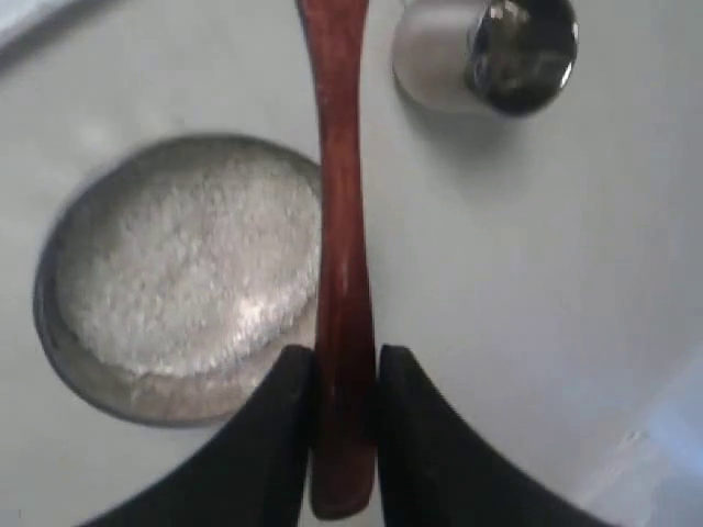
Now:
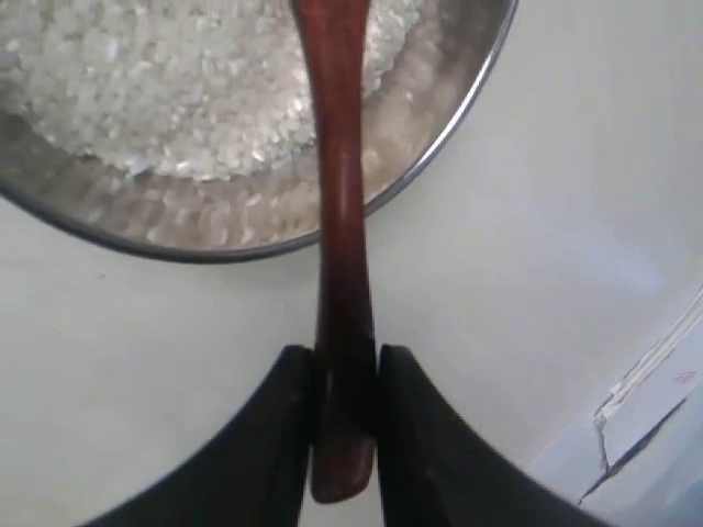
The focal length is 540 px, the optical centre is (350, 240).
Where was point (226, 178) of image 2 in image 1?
[193, 376]
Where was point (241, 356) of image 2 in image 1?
hidden
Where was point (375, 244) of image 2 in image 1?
hidden
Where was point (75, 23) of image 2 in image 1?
[123, 306]
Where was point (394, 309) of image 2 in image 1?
hidden
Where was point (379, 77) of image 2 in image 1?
[291, 316]
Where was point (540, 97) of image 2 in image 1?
[429, 308]
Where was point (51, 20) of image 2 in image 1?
[111, 305]
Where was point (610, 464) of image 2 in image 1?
out of view
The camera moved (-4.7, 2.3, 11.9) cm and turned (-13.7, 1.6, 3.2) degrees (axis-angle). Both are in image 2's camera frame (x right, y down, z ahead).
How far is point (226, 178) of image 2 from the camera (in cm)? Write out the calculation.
Same point in image 1: (193, 376)
Lens distortion: small
With the camera's turn undone = (193, 376) rotated by (13.7, -1.6, -3.2) degrees = (186, 253)
Shift in y = 253 - 178 = 75 px
Pixels from centre = 253 - 240 = 13 px
Depth = (focal length * move down - pixels from centre * move ahead) / shift = (540 * 2.3 - 13 * 11.9) / 75 = (1242 - 154.7) / 75 = 1087.3 / 75 = 14.5 cm
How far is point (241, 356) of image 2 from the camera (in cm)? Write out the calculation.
Same point in image 1: hidden, so can't triangulate
Depth ~ 24.1 cm
